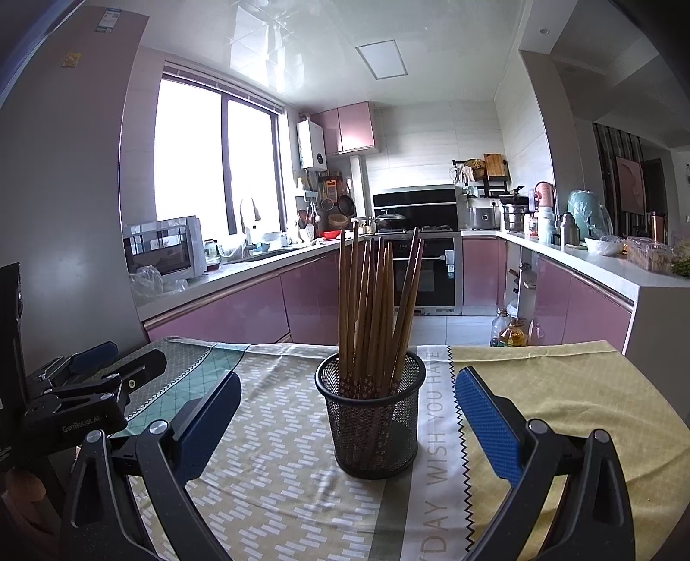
Question: Distance of the chopsticks at [375, 302] from the lens? Roughly is fine.
Answer: 10 inches

Question: Which is nearer to us in this shot, the spot at pixel [317, 428] or the cloth at [268, 466]?
Answer: The cloth at [268, 466]

Question: I'm trying to figure out if the spot at pixel [561, 247] or the spot at pixel [284, 136] is closer to the camera. Which?
Answer: The spot at pixel [561, 247]

Question: please estimate depth for the spot at pixel [395, 148]
Roughly is fine.
Answer: 102 inches

